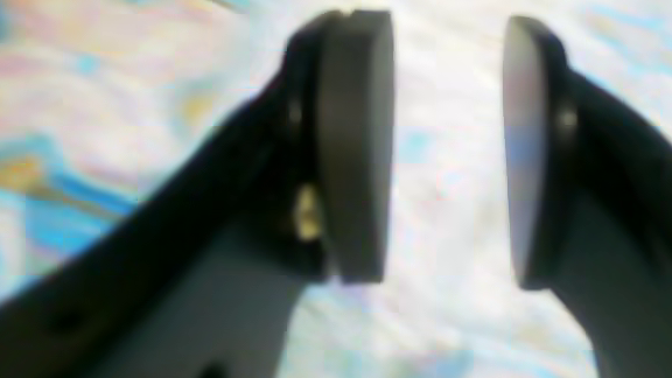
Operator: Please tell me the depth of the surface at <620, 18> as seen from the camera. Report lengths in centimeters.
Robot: 23.0 cm.
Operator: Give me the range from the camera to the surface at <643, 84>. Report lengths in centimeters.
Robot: 23.5 cm.
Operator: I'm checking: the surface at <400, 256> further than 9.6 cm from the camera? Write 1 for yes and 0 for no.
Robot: 1
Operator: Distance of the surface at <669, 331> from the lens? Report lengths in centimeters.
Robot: 6.6 cm.
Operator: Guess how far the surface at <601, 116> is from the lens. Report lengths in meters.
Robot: 0.083 m.
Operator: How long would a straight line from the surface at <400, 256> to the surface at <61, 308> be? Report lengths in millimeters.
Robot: 164 mm.
